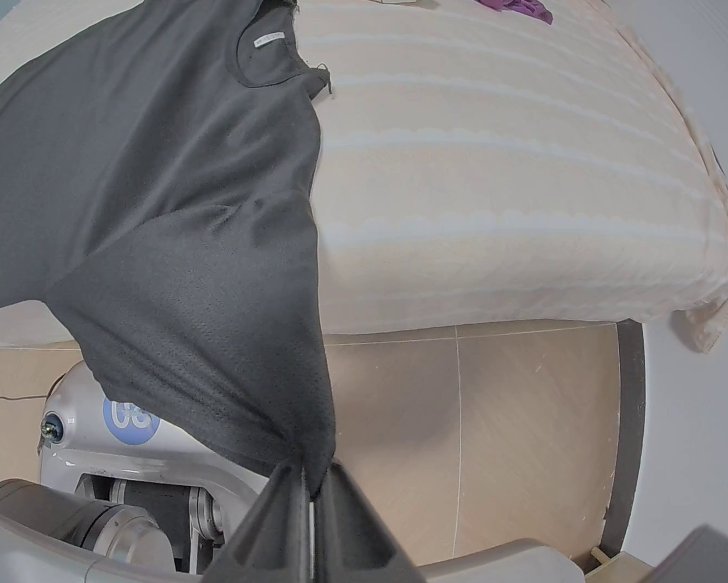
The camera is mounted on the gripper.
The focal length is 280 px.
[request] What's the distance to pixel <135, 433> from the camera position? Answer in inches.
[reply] I'd say 10.3 inches.
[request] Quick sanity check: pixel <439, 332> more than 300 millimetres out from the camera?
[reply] Yes.
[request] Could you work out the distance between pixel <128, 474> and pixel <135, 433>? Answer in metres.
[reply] The distance is about 0.073 metres.
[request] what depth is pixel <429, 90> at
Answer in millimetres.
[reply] It's roughly 241 millimetres from the lens.
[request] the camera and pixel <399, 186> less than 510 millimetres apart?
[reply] Yes.
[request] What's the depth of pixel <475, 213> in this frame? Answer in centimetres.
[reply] Approximately 21.9 centimetres.
